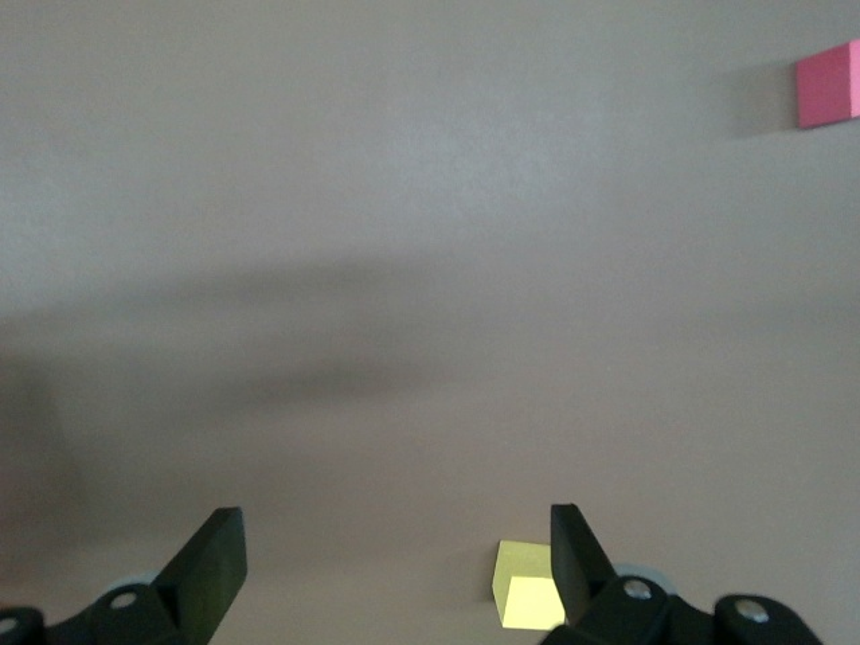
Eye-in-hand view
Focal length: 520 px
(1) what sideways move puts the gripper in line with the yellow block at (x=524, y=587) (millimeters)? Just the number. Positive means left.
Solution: -104
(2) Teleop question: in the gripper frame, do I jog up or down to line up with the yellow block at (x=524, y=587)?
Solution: down
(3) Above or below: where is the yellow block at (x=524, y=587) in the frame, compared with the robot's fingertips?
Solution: below
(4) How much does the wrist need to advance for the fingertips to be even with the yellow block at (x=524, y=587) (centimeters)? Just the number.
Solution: 31.7
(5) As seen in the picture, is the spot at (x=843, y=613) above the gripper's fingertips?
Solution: no
